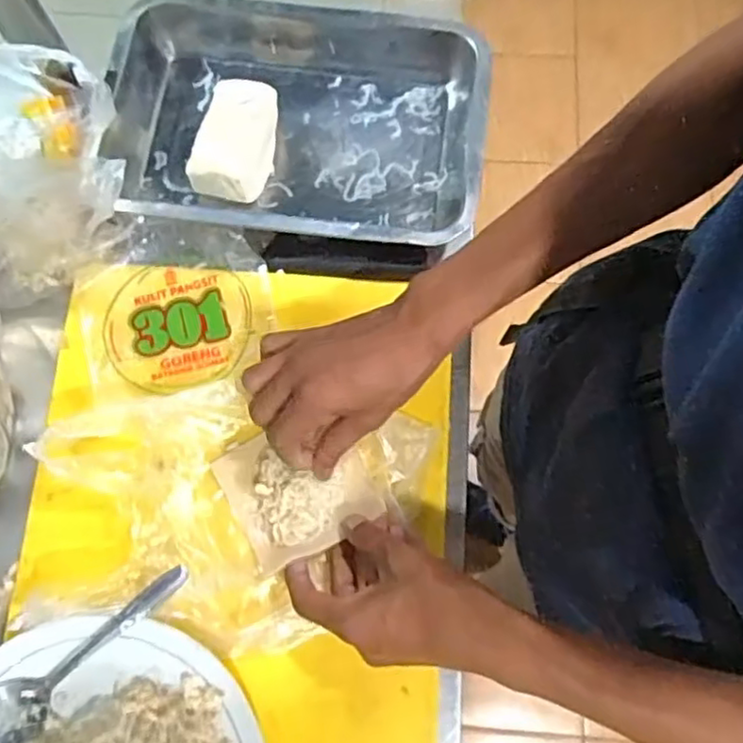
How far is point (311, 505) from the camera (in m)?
0.461
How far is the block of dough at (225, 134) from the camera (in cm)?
53.9
